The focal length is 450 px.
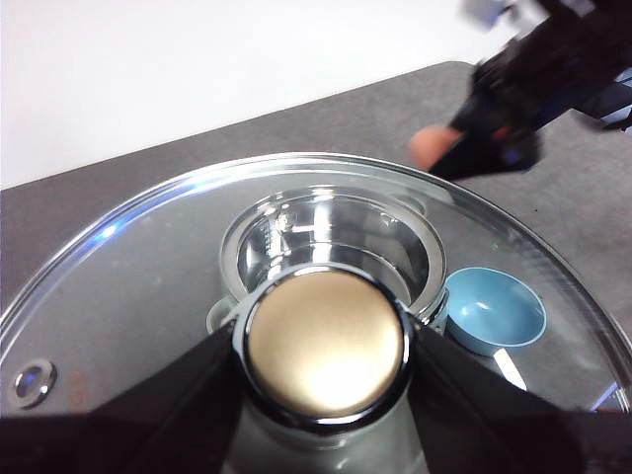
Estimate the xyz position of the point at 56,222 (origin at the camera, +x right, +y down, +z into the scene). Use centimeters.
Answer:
(-41.2, -2.3, 69.7)

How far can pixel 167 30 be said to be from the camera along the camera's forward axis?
758 millimetres

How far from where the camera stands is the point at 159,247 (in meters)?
0.20

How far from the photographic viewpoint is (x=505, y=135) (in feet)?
1.05

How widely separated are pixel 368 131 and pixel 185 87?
36.6cm

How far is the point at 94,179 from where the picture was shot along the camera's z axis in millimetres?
784

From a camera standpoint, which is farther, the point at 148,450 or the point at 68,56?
the point at 68,56

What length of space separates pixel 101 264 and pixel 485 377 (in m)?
0.16

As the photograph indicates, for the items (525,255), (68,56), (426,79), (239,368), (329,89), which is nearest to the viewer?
(239,368)

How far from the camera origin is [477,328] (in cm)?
54.7

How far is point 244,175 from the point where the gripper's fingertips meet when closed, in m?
0.10

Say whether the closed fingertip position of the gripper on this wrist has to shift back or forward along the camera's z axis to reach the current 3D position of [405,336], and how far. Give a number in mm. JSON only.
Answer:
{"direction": "back", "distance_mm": 27}

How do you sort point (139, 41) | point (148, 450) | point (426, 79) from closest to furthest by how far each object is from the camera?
point (148, 450) < point (139, 41) < point (426, 79)

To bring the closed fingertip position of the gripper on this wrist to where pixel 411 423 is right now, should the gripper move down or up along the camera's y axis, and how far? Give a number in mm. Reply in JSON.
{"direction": "down", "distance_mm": 23}

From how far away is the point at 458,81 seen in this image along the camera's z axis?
3.609 feet

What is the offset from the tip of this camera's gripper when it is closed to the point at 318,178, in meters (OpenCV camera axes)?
(-0.002, -0.056, 0.085)

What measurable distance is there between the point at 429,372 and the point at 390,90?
1049 millimetres

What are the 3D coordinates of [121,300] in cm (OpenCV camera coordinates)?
(-8.7, 2.7, 19.4)

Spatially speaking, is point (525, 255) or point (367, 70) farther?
point (367, 70)

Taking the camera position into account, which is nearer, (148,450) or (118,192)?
(148,450)

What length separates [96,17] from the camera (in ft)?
2.26

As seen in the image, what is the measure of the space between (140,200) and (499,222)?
160mm

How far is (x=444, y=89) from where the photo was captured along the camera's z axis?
3.500ft

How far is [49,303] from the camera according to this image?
18.1cm

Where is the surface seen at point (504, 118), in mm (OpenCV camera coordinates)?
(126, -83, 315)

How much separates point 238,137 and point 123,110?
21.2cm
